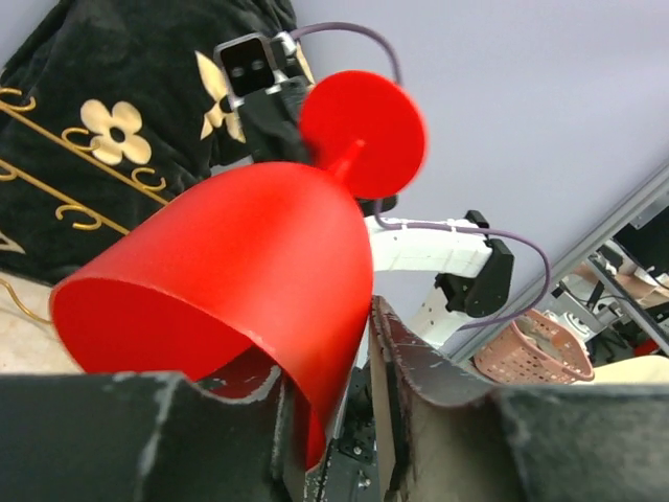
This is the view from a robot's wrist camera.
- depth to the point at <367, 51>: 29.5 inches
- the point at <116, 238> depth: 26.0 inches
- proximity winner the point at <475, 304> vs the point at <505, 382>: the point at <475, 304>
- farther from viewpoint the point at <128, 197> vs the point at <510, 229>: the point at <510, 229>
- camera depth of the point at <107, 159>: 24.0 inches
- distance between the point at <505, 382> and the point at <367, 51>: 34.9 inches
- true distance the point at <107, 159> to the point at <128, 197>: 2.6 inches
